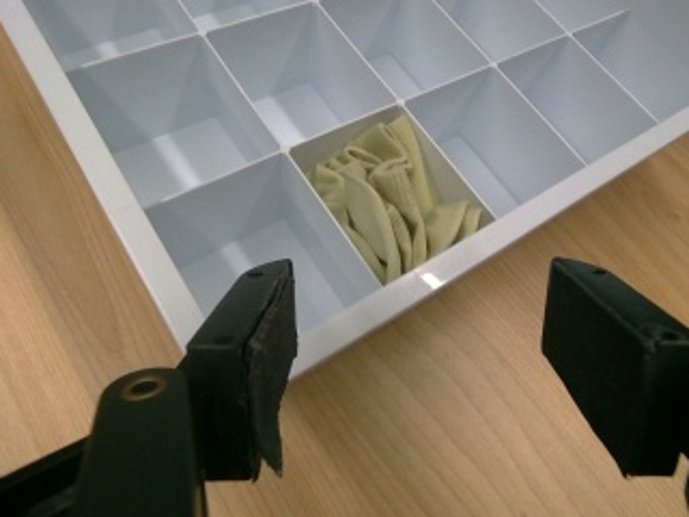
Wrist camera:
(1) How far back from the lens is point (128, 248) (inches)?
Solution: 5.5 in
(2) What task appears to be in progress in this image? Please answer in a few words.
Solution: Handling fabric in a divided tray
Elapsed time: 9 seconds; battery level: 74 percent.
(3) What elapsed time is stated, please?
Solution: The stated elapsed time is 9 seconds.
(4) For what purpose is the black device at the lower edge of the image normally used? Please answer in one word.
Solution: Gripping
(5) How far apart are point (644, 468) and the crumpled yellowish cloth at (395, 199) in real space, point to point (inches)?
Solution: 4.9 in
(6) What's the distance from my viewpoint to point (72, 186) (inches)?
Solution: 9.3 in
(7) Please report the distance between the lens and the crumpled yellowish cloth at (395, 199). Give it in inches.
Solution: 7.0 in
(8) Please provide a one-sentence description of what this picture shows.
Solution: A crumpled, pale yellow-green piece of fabric lies in one compartment of a white divided tray on a wood-grain surface, with black gripper jaws visible in the foreground.
